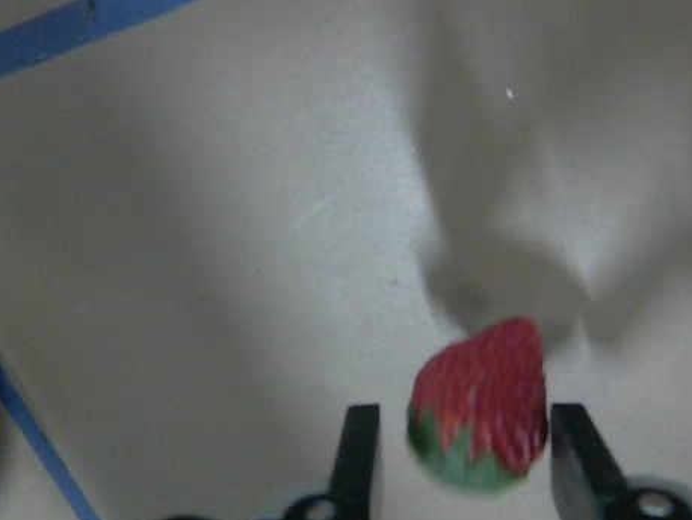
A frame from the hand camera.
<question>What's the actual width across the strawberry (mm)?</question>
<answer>29 mm</answer>
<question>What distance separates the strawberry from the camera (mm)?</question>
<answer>142 mm</answer>
